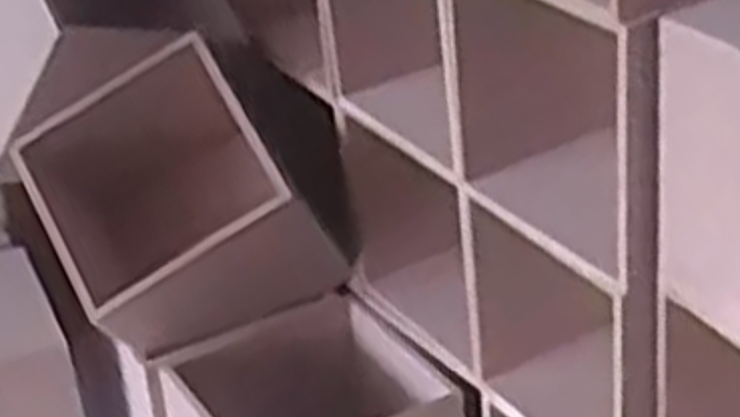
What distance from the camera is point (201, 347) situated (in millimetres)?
733

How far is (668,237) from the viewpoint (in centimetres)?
51.6

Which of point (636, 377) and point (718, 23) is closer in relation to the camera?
point (718, 23)

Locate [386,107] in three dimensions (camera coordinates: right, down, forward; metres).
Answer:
(0.008, -0.050, 0.712)

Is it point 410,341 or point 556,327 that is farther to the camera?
point 410,341

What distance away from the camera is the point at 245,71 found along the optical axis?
75.2cm

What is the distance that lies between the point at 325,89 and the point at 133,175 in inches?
5.42

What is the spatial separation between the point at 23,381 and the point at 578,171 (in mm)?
310

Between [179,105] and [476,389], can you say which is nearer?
[476,389]

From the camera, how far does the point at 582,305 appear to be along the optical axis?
0.67 metres

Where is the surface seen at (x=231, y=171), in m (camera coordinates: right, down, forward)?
(-0.077, -0.021, 0.811)

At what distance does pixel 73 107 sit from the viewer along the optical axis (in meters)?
0.73

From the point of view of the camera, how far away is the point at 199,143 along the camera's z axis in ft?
2.59

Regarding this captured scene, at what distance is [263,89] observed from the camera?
0.77m

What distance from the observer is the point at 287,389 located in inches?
30.08

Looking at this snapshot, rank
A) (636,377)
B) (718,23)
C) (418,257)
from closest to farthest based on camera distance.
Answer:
(718,23)
(636,377)
(418,257)

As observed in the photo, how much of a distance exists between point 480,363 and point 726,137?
9.57 inches

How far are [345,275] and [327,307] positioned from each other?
0.064ft

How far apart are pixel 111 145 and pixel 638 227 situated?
341mm

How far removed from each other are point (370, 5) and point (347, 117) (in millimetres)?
57

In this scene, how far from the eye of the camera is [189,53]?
743 millimetres

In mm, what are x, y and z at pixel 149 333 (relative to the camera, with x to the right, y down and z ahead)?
(-107, 61, 709)

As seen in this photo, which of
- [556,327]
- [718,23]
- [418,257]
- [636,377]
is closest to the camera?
[718,23]
